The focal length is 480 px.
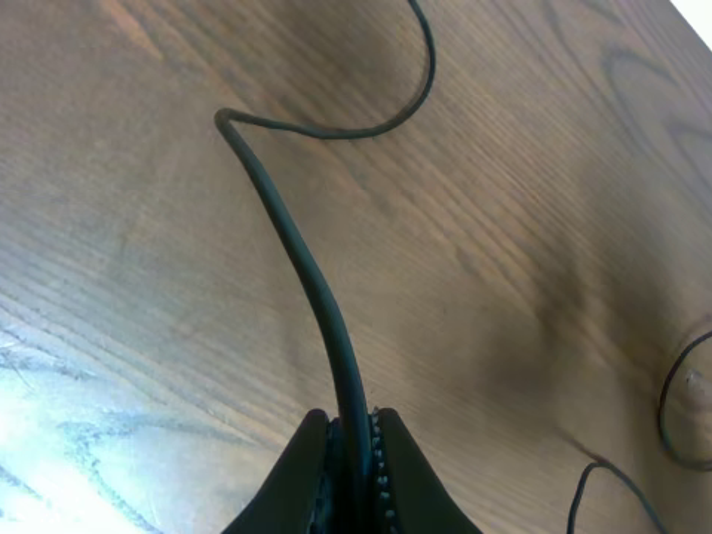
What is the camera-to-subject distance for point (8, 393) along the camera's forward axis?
0.261 m

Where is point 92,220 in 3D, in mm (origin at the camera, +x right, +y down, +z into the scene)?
(-152, -27, 276)

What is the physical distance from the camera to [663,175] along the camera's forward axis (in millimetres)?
471

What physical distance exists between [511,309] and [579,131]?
17.2 centimetres

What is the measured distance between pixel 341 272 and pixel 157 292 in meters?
0.121

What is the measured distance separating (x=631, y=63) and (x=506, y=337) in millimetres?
289

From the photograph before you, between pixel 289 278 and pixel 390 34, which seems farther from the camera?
pixel 390 34

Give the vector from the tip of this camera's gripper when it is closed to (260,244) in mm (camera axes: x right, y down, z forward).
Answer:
(-61, -49, 220)

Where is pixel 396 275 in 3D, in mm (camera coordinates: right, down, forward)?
(30, 6, 355)

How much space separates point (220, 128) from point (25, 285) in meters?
0.144

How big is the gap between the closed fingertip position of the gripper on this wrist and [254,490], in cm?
25.7

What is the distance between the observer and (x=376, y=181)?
0.348m

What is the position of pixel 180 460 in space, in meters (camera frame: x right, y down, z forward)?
(-0.109, 0.120, 0.297)

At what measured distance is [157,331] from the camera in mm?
291

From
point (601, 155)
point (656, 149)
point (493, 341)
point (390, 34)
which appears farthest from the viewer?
point (656, 149)

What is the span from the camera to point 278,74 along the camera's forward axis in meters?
0.318

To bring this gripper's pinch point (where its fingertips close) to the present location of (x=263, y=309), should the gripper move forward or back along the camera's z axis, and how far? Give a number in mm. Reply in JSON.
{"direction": "forward", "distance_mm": 221}

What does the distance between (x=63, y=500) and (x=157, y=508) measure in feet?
0.173

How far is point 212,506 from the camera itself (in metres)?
0.305

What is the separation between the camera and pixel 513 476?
1.320 ft

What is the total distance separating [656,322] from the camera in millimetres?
470

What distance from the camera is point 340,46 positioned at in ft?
1.101

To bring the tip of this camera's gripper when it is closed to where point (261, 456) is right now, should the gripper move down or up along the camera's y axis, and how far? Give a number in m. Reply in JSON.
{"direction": "down", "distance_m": 0.091}

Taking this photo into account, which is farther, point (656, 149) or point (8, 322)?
point (656, 149)

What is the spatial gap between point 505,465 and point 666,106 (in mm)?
377

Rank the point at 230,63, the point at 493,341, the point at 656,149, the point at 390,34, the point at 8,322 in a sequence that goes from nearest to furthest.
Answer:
1. the point at 8,322
2. the point at 230,63
3. the point at 390,34
4. the point at 493,341
5. the point at 656,149
